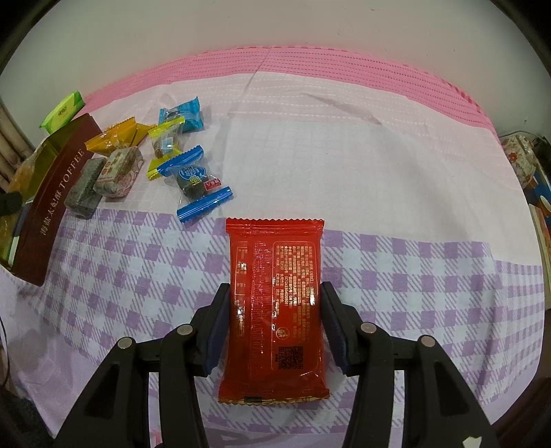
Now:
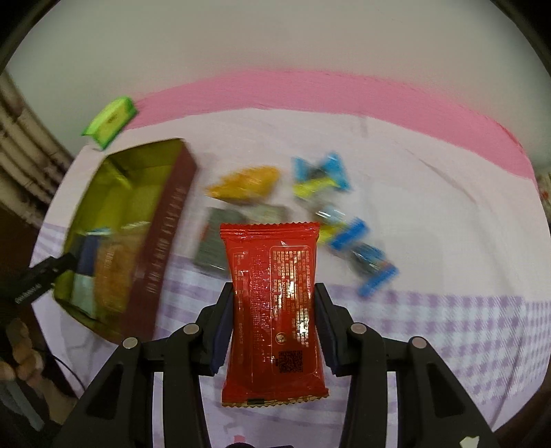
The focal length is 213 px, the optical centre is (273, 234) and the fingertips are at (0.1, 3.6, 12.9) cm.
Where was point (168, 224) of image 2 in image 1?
[64, 179]
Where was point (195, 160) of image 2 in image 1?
[96, 129]
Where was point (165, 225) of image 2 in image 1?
[63, 180]
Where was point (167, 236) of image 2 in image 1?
[61, 189]
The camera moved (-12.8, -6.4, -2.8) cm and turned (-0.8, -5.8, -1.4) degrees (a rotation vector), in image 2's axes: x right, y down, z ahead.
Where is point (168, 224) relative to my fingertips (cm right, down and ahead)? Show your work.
Same point in image 1: (64, 179)
Lens distortion: too large to triangulate
Depth by eye ≈ 21.5 cm
Right of the camera ≈ -11.7 cm
Down from the camera ≈ -1.1 cm
Offset = (right, down, depth) - fingertips = (-11.7, -1.1, 21.5) - (0.1, 3.6, 12.9) = (-11.8, -4.7, 8.6) cm
If I closed now, would that point be between the fingertips? no
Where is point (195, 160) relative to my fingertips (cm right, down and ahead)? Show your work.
Same point in image 1: (96, 129)
Lens distortion: too large to triangulate
Depth by eye ≈ 26.1 cm
Right of the camera ≈ -10.5 cm
Down from the camera ≈ -9.9 cm
Offset = (right, down, depth) - fingertips = (-10.5, -9.9, 26.1) - (0.1, 3.6, 12.9) = (-10.6, -13.5, 13.2) cm
If I closed now, would that point be between the fingertips? no
